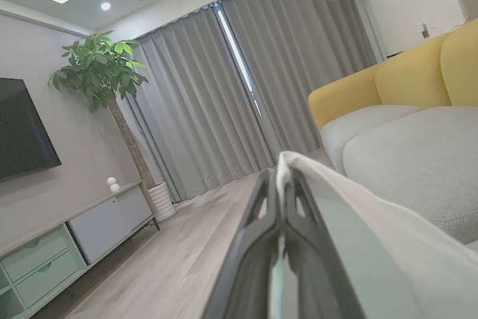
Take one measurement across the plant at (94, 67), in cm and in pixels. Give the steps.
Physical size ≈ 60.5 cm
Edge pixels: (84, 41), (108, 104)
Apparent size = sqrt((108 - 84)^2 + (104 - 41)^2) = 67 px
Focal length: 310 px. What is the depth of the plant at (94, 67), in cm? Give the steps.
Depth = focal length * physical size / apparent size = 310 * 60.5 / 67 = 279.9 cm
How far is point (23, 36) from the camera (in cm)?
251.6
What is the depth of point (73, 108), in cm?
280.9
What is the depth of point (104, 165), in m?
2.917
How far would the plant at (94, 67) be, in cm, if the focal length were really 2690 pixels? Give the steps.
Depth = focal length * physical size / apparent size = 2690 * 60.5 / 67 = 2429.0 cm
